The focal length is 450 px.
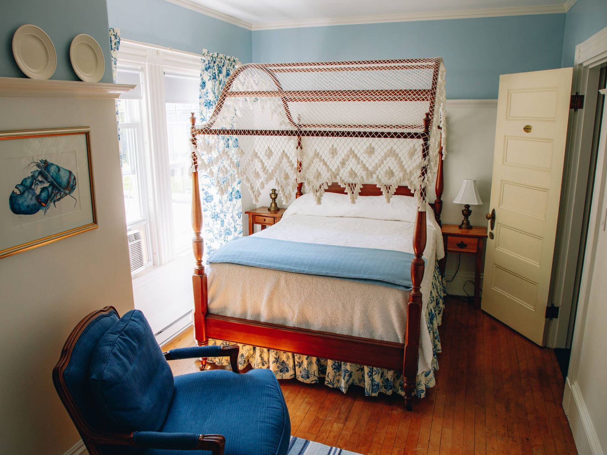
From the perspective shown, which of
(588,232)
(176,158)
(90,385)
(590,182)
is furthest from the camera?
(176,158)

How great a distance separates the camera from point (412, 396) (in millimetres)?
2827

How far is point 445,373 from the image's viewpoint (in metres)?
3.12

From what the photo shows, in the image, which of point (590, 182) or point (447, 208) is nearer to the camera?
point (590, 182)

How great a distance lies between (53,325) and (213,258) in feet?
3.88

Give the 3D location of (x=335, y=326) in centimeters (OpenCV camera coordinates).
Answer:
(19, 60, 275)

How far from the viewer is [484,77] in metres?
4.09

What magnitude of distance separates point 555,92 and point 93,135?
302 centimetres

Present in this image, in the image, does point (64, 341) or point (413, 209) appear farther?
point (413, 209)

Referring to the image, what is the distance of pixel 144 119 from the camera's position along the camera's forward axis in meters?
3.31

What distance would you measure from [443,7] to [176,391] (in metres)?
3.66

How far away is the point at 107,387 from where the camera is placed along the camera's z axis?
162 cm

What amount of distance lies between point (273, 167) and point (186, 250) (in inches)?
67.4

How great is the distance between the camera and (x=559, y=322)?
3.38 metres

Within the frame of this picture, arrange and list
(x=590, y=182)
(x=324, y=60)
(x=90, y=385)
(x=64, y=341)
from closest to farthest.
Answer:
(x=90, y=385), (x=64, y=341), (x=590, y=182), (x=324, y=60)

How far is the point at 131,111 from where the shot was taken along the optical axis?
3.24 metres

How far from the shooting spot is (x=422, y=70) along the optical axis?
3.43 m

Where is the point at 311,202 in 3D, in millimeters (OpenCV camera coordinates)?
(73, -243, 4312)

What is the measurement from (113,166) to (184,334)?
184 cm

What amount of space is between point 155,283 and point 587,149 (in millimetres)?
3236

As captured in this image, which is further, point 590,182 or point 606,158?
point 590,182

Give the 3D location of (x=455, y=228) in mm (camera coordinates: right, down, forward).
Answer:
(1407, 12, 4225)

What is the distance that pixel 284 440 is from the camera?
192cm
